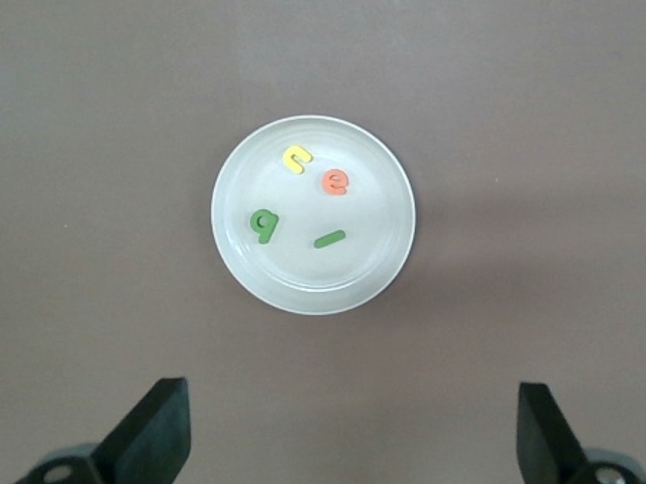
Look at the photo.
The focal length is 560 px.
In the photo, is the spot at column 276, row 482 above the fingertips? no
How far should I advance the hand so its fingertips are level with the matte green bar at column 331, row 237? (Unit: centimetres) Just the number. 39.8
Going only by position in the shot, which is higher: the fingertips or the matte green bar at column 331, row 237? the matte green bar at column 331, row 237
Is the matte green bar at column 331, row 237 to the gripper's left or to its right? left
